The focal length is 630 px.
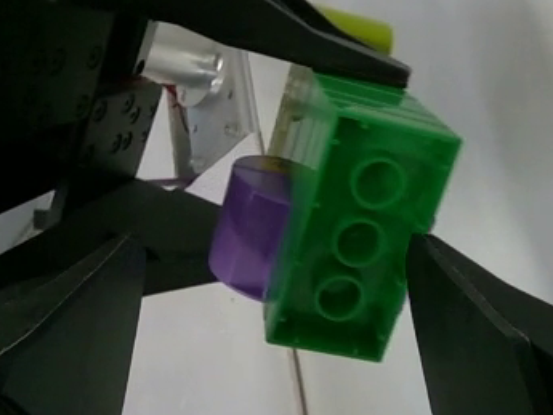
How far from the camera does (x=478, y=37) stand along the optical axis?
30.4cm

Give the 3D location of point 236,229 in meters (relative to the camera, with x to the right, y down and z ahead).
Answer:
(-0.011, 0.006, 0.180)

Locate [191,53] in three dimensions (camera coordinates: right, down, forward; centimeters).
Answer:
(-6.7, -12.1, 49.1)

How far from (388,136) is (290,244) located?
0.125ft

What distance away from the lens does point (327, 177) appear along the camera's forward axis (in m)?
0.15

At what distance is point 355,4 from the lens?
38.2cm

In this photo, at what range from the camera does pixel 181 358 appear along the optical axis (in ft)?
1.75

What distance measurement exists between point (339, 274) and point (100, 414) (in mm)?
65

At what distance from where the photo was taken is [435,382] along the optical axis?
0.417ft

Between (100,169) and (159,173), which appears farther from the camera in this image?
(159,173)

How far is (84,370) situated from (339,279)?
0.227 feet

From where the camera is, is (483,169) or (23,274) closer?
(23,274)

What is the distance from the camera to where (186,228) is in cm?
21.1

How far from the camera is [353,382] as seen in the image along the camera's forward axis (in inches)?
14.49

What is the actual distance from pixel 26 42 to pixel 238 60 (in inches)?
13.76

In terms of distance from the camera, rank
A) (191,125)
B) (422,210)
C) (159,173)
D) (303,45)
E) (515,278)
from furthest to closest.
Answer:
(159,173), (191,125), (515,278), (303,45), (422,210)

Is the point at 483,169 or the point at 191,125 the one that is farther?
the point at 191,125

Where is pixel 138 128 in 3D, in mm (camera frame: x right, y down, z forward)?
(-50, -29, 227)

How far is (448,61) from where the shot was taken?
31.9 cm

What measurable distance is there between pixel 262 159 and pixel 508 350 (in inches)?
4.78

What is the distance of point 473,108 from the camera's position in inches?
11.96

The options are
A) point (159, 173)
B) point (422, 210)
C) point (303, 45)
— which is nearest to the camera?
point (422, 210)

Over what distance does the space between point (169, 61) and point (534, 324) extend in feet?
1.42
